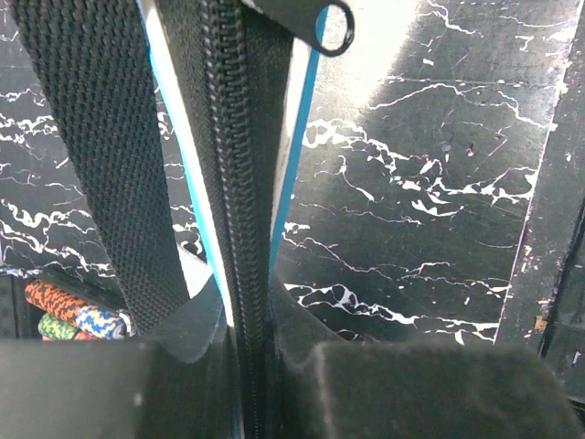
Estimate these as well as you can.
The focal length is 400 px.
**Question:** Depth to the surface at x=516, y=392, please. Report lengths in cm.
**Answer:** 3.3

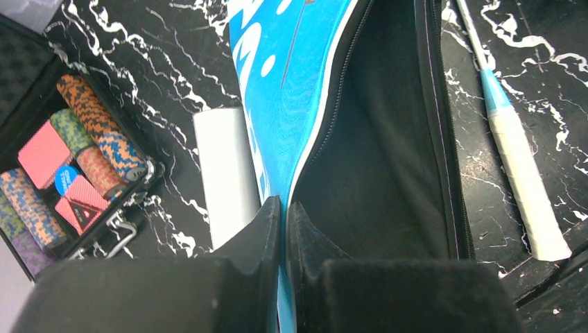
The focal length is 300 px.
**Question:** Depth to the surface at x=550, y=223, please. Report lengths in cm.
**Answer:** 30.1

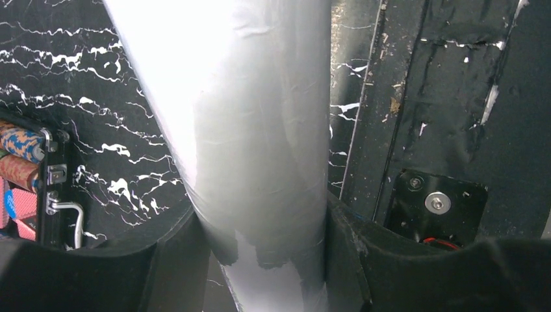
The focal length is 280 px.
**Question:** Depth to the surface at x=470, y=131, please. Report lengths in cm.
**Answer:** 23.4

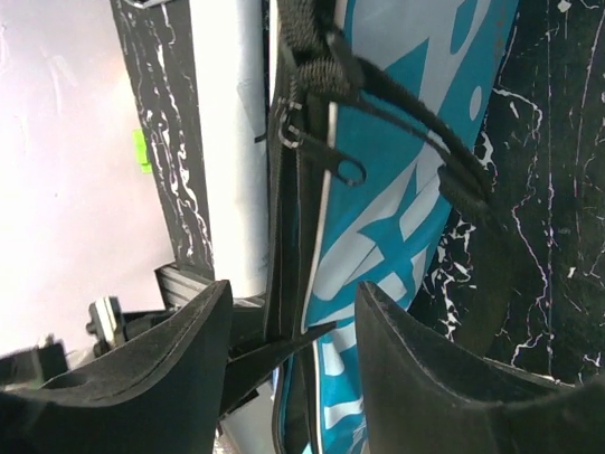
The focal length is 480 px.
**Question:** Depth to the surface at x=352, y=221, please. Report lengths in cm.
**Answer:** 19.8

